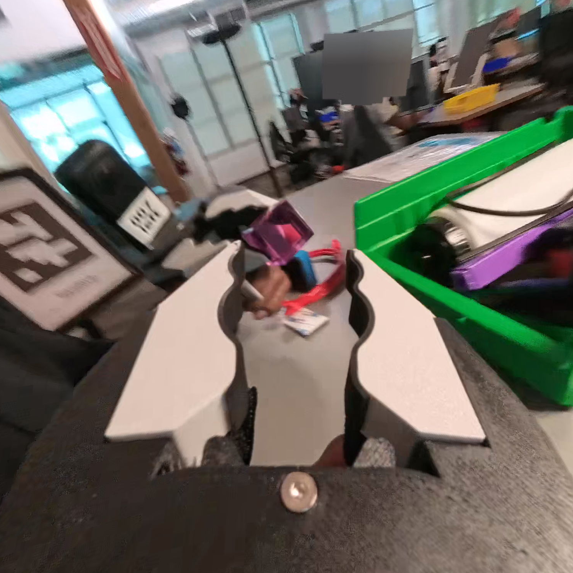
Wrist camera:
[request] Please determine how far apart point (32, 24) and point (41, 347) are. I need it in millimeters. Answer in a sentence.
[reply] distance from point (32, 24) to point (41, 347) is roughly 4649 mm
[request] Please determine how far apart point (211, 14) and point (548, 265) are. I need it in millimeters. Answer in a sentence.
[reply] distance from point (211, 14) to point (548, 265) is roughly 6412 mm
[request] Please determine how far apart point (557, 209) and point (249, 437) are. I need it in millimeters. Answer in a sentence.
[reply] distance from point (557, 209) to point (249, 437) is roughly 302 mm
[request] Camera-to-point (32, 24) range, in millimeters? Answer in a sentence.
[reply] The depth at point (32, 24) is 3238 mm.
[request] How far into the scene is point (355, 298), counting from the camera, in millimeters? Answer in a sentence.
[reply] In camera coordinates, point (355, 298) has a depth of 105 mm.
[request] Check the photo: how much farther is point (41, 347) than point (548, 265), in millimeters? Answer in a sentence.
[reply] Point (41, 347) sits deeper in the scene than point (548, 265), by 91 mm.
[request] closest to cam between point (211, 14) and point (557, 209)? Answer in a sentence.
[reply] Between point (557, 209) and point (211, 14), the nearer to the camera turns out to be point (557, 209).
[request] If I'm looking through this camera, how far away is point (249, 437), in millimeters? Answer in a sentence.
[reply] From the lens, point (249, 437) is about 239 mm away.
